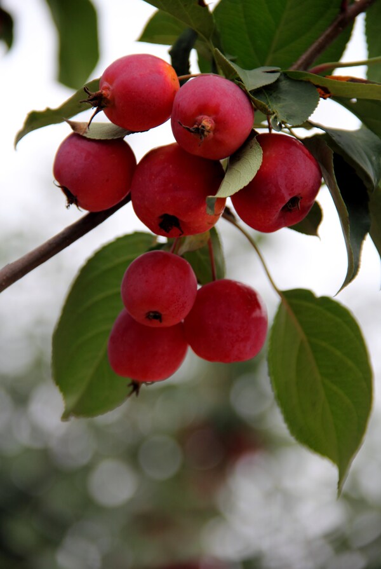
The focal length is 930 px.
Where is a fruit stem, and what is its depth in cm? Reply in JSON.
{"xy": [254, 246], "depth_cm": 32.4}
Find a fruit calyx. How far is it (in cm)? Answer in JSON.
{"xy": [96, 100], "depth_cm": 23.8}
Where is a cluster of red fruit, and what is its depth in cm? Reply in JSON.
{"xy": [183, 209], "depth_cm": 23.9}
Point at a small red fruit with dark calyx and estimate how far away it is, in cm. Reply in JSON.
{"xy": [279, 185], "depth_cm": 23.4}
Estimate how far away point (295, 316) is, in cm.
32.4
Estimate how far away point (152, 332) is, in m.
0.278
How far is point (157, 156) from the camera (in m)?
0.243
